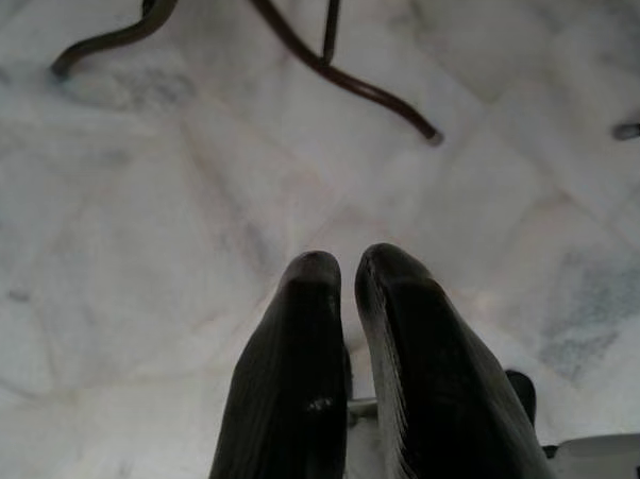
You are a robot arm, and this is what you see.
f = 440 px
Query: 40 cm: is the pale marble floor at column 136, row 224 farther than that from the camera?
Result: Yes.
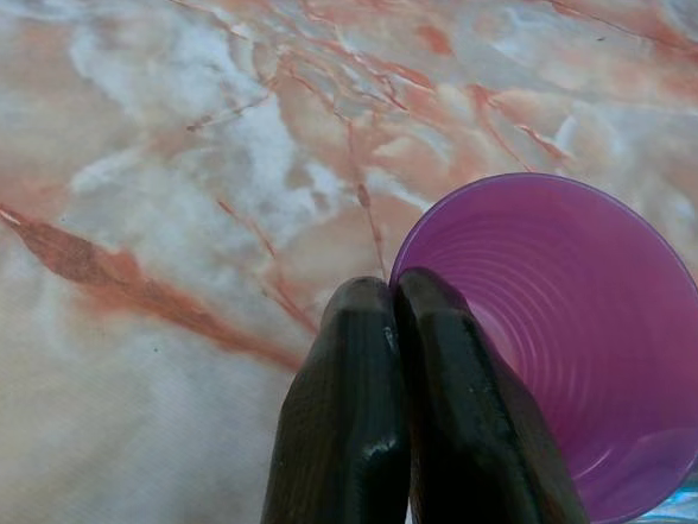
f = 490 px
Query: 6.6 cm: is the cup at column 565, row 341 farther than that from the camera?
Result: Yes.
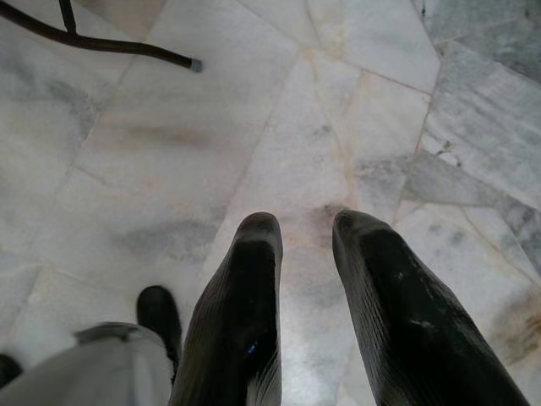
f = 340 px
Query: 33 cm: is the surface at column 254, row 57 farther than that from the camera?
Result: Yes.
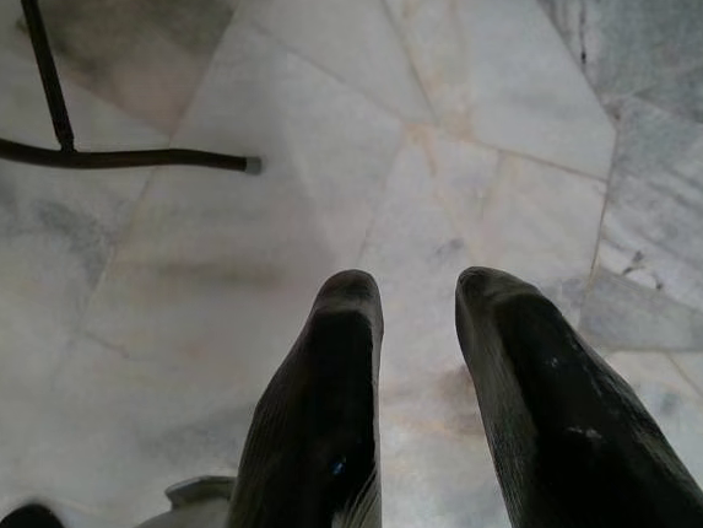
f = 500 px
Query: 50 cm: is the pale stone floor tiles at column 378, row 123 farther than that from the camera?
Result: Yes.
